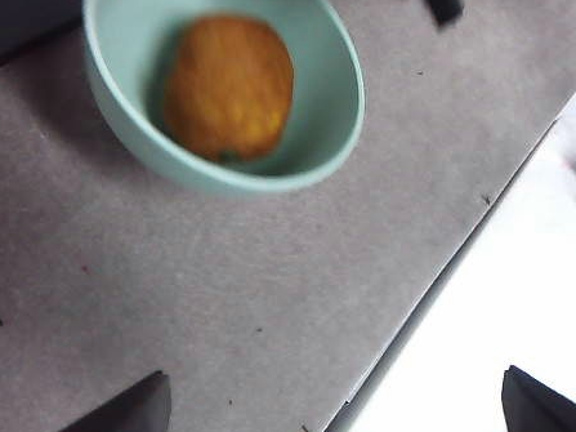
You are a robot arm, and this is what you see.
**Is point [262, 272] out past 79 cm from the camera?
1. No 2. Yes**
1. No

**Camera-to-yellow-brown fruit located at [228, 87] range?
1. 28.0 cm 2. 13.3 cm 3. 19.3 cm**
1. 28.0 cm

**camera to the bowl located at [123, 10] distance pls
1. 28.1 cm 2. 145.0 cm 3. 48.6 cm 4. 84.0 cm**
1. 28.1 cm

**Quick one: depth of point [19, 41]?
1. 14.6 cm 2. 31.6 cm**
2. 31.6 cm

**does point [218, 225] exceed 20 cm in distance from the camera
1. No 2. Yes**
2. Yes

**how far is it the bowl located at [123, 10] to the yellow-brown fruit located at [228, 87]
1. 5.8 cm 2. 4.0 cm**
1. 5.8 cm

